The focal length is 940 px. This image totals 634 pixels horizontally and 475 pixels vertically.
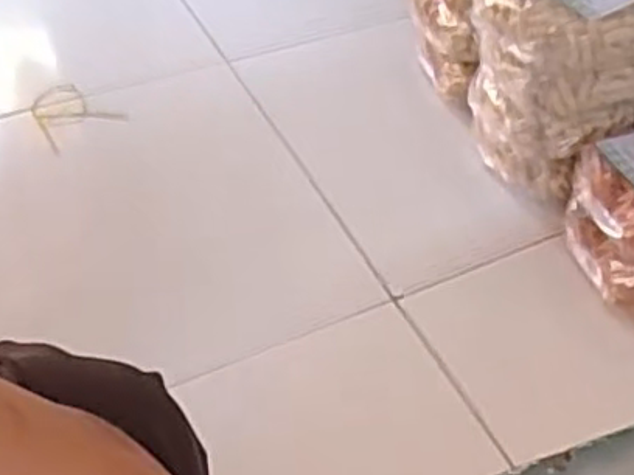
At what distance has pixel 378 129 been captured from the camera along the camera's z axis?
1211 millimetres

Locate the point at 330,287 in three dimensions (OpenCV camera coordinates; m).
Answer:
(0.014, 0.055, 1.022)

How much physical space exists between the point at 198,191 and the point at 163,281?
4.37 inches

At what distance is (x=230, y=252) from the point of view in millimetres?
1051

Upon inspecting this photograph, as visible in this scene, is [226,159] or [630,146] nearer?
[630,146]

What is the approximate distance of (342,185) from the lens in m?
1.234

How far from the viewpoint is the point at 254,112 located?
109.5 cm

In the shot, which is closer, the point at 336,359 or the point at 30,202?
the point at 336,359

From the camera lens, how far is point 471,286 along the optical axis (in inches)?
37.44

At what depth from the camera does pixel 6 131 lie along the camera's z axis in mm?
1045

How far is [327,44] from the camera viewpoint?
3.865 feet

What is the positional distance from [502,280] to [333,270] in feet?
0.629

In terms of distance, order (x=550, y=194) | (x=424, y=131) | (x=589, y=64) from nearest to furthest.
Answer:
(x=589, y=64) < (x=550, y=194) < (x=424, y=131)

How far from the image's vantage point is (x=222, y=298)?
101.8 cm

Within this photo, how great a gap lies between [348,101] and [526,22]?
35.9 centimetres

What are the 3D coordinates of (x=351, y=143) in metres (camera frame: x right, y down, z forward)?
(0.046, -0.123, 1.222)

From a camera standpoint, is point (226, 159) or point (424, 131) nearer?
point (226, 159)

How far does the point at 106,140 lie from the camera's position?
1063mm

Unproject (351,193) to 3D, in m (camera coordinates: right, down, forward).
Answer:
(0.046, -0.058, 1.235)

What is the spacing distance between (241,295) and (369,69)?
35.4cm

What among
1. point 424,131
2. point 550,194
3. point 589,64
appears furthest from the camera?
point 424,131

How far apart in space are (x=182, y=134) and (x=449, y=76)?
1.046 ft

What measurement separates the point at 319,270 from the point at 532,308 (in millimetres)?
240
